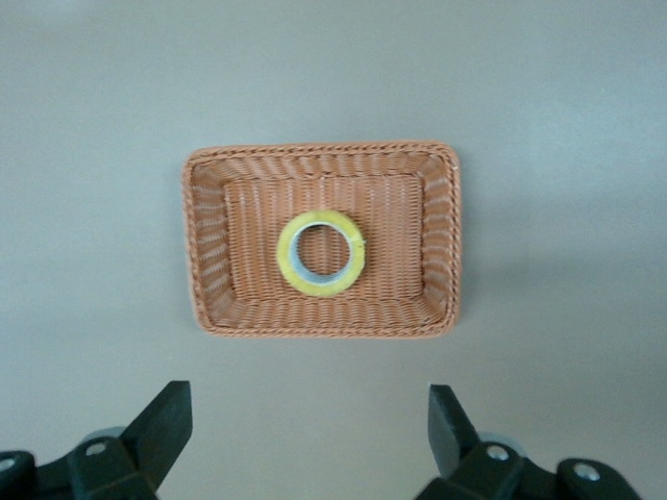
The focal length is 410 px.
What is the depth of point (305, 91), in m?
0.539
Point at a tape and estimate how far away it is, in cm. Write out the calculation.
Location: (311, 283)
Endpoints: (276, 253), (364, 253)
Size in pixels = 364 - 276 = 88 px
Physical size ≈ 11.3 cm
Depth = focal length * physical size / size in pixels = 410 * 11.3 / 88 = 52.6 cm
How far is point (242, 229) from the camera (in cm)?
57.0
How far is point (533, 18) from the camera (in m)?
0.509
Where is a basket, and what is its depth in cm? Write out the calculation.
Location: (397, 188)
Endpoints: (187, 239), (460, 239)
Size in pixels = 460 - 187 = 273 px
Physical size ≈ 34.5 cm
Depth = focal length * physical size / size in pixels = 410 * 34.5 / 273 = 51.8 cm
